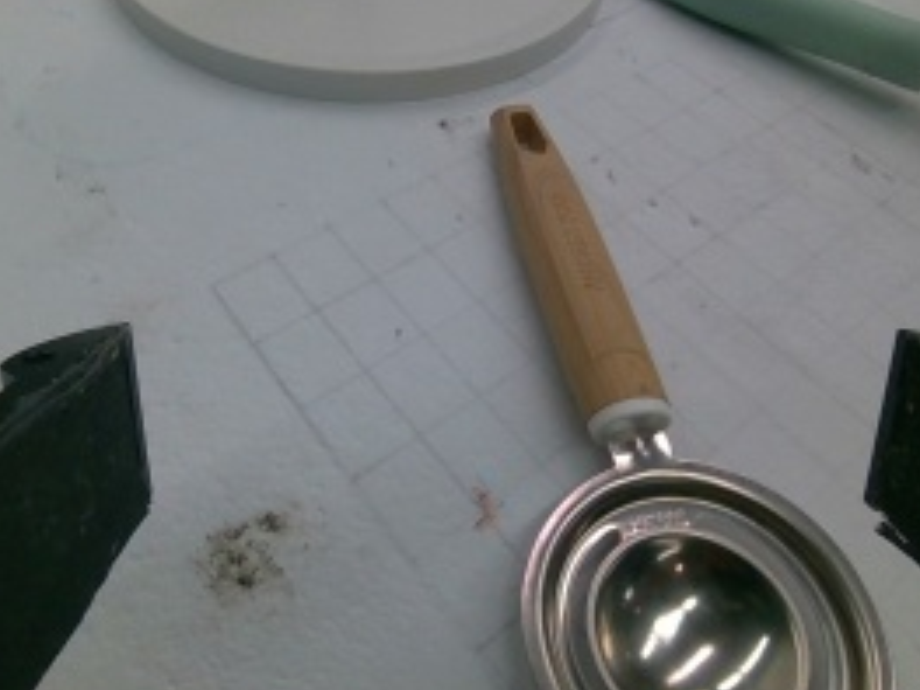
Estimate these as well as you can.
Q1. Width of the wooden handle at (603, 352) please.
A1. 2.2 centimeters, roughly.

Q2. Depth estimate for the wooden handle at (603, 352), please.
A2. Estimated at 18.6 centimeters.

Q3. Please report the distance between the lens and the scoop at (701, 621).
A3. That's 15.9 centimeters.

